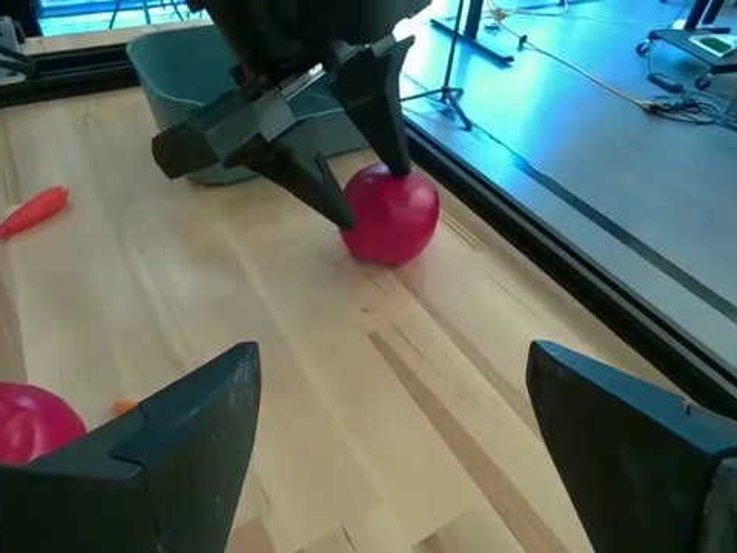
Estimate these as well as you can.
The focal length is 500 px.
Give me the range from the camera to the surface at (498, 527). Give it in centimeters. About 22.5 centimeters.
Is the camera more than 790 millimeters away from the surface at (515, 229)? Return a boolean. false
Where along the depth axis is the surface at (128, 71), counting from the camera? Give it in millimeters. I'd estimate 512 millimeters.
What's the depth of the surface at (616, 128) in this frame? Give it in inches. Roughly 98.9 inches.
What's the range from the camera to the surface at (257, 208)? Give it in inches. Around 15.0 inches.
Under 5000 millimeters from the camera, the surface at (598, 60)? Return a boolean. true
